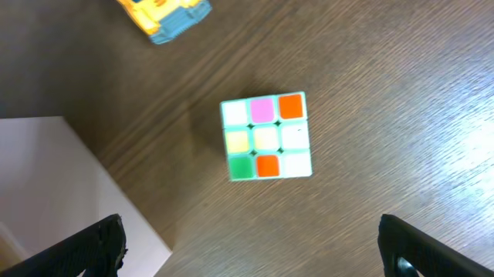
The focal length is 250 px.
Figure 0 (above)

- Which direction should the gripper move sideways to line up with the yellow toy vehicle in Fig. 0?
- left
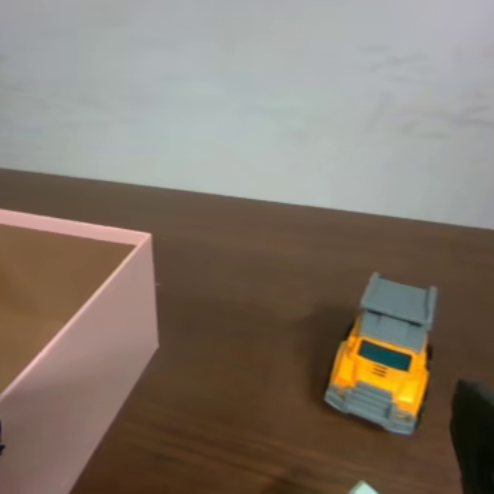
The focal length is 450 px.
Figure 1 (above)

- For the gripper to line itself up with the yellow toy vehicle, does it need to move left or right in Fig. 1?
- right
